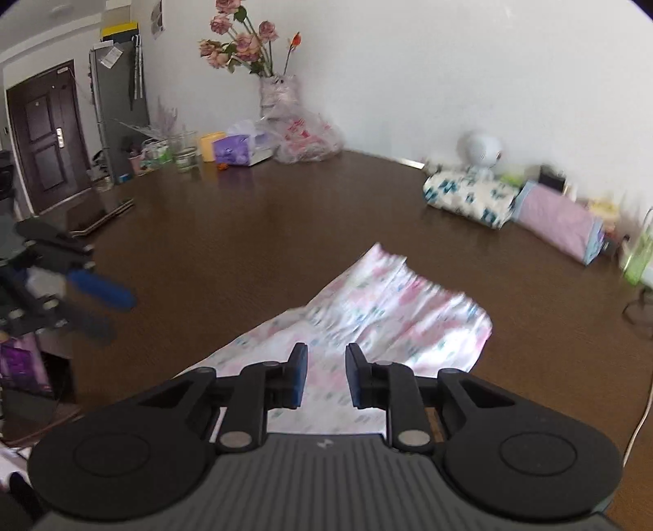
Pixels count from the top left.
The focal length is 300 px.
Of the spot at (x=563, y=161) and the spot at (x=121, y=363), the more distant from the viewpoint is the spot at (x=563, y=161).
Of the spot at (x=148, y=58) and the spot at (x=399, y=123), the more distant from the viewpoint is the spot at (x=148, y=58).
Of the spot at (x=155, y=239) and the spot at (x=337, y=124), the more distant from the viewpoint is the spot at (x=337, y=124).
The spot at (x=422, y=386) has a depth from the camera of 0.09 m.
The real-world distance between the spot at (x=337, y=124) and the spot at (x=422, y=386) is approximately 0.93 m.
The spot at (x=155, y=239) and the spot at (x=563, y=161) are 0.80 m apart.
